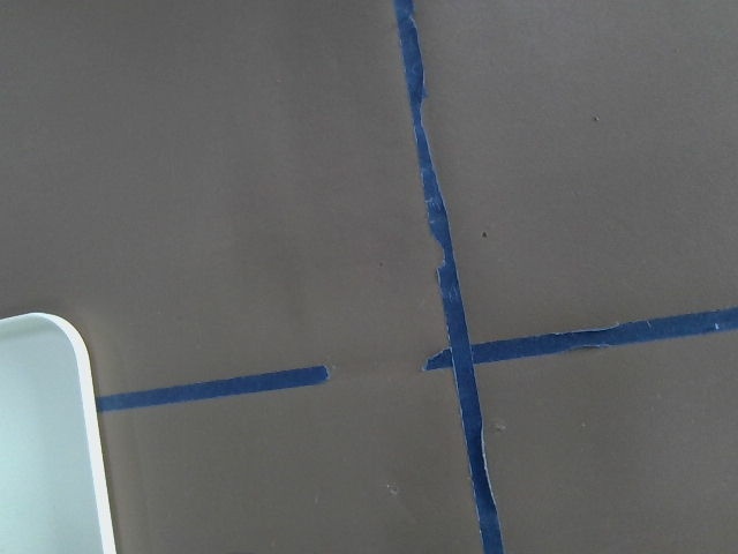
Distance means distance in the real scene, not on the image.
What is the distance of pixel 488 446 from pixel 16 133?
1.151 feet

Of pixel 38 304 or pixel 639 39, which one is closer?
pixel 639 39

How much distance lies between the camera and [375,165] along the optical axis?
11.09 inches

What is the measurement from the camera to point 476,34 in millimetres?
269

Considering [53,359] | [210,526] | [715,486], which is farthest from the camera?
[53,359]

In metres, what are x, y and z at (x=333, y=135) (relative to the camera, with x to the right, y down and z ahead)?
(-0.020, -0.075, 0.288)

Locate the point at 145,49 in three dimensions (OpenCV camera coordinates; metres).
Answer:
(-0.136, -0.137, 0.323)

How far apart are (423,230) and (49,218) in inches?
9.53

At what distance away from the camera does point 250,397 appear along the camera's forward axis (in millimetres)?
299

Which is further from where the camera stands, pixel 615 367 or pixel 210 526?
pixel 210 526

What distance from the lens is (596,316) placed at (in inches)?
9.88

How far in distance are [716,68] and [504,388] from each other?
175 mm

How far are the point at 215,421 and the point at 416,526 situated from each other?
0.125m

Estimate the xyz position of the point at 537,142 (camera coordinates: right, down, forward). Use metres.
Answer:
(0.081, -0.065, 0.260)

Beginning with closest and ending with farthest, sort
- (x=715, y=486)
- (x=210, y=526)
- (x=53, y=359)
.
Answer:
(x=715, y=486), (x=210, y=526), (x=53, y=359)

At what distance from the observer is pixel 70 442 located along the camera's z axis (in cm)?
32.8

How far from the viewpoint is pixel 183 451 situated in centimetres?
30.9

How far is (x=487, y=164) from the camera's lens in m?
0.266

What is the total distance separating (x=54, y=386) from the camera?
1.089ft

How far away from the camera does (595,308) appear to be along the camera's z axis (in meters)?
0.251

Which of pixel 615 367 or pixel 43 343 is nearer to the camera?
pixel 615 367

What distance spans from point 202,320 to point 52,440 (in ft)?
0.424

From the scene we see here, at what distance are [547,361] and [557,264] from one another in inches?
1.84
